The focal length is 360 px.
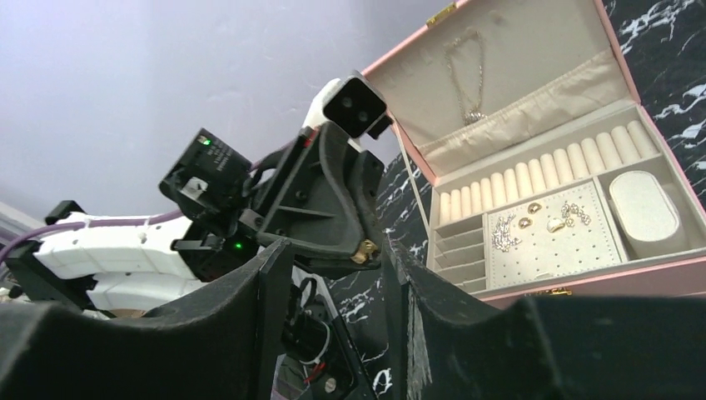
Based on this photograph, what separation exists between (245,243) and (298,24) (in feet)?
1.55

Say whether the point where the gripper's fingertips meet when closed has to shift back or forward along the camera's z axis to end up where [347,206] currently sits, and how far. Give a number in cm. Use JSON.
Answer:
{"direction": "forward", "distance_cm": 5.4}

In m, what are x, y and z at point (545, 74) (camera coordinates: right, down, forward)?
(0.195, -0.131, 0.364)

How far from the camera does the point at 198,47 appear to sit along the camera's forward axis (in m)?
0.62

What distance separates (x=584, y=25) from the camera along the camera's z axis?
32.9 centimetres

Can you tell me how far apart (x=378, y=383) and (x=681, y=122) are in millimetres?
449

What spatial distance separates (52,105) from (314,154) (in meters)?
0.61

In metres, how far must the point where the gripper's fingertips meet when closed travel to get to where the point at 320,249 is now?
0.05

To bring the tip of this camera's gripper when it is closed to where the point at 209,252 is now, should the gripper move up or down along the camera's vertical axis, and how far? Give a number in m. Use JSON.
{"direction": "down", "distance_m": 0.029}

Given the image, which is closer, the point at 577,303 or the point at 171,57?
the point at 577,303

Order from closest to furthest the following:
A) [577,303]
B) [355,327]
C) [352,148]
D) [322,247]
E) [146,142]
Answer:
[577,303], [322,247], [352,148], [355,327], [146,142]

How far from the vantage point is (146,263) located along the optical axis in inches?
15.18

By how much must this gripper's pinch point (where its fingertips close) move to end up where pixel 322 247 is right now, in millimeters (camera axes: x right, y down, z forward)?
(-9, 6, 48)

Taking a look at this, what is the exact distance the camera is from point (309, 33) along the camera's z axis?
0.66 meters

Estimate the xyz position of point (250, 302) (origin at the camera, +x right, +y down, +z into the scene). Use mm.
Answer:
(-25, 24, 88)

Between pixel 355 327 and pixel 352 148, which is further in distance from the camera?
pixel 355 327

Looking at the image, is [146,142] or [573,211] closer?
[573,211]

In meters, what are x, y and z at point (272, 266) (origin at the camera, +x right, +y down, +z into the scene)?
(-0.025, 0.019, 0.112)

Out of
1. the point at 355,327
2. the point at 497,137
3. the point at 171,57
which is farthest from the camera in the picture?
the point at 171,57

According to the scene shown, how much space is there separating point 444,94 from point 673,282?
269 millimetres

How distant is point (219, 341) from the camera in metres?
0.07

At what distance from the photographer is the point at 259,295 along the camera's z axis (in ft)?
0.31

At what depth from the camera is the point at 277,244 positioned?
0.14 meters

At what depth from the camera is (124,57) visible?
1.952 ft

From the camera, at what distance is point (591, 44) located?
337 millimetres

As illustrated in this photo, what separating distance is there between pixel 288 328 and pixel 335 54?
497mm

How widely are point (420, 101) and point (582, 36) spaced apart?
16.7 centimetres
